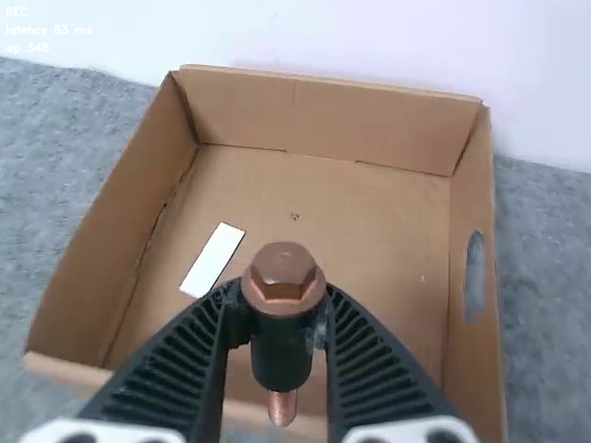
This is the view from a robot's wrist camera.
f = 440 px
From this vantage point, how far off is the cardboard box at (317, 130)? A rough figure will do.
Approx. 30 centimetres
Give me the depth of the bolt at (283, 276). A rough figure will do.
Approx. 11 centimetres
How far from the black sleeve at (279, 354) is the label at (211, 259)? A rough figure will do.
Approx. 16 centimetres
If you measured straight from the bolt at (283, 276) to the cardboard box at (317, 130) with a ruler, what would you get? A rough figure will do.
Approx. 20 centimetres
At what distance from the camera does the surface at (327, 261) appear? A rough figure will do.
Approx. 28 centimetres
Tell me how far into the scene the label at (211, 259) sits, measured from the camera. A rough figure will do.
Approx. 28 centimetres
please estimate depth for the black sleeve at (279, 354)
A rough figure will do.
Approx. 12 centimetres
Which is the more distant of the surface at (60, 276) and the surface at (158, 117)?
The surface at (158, 117)
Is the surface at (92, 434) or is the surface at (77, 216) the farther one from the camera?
The surface at (77, 216)
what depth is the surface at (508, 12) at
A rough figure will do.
Approx. 25 centimetres
